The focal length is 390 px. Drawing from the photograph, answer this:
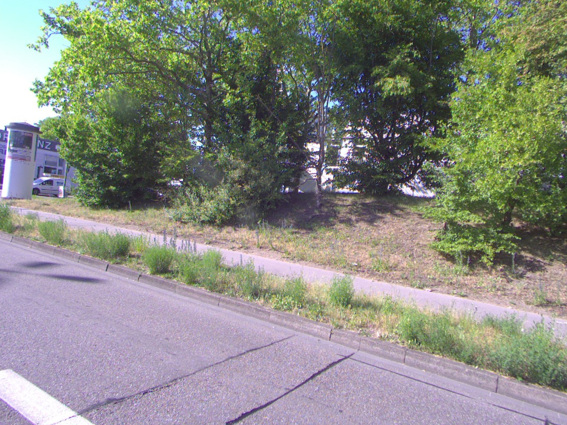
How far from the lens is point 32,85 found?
79.8 ft

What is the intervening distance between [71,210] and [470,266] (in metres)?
16.2

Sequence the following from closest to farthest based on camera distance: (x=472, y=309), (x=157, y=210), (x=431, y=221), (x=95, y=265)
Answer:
(x=472, y=309) < (x=95, y=265) < (x=431, y=221) < (x=157, y=210)

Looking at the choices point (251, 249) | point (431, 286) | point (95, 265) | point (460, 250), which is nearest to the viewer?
point (95, 265)

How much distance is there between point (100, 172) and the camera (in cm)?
1713

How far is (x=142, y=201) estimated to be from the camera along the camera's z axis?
58.2ft

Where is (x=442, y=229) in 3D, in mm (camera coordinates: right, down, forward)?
(4848, 502, 11684)

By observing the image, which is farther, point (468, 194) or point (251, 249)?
point (251, 249)

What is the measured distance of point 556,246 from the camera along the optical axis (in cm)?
996

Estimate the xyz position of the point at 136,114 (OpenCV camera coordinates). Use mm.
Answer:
(-6527, -4188, 17533)

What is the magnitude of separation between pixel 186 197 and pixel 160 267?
25.7 ft

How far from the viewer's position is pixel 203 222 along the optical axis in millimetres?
14384

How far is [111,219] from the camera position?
1557 centimetres

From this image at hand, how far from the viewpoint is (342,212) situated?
13851mm

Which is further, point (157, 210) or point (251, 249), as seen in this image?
point (157, 210)

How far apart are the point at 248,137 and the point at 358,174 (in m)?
4.56

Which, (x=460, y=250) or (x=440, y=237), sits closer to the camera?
(x=460, y=250)

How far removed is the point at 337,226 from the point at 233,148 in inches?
255

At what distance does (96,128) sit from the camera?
16.2 meters

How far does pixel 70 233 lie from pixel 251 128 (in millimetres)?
8796

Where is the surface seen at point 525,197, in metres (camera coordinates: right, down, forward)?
(5.70, -0.34, 9.00)

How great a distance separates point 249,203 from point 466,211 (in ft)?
23.7

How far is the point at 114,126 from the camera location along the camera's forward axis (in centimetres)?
1652
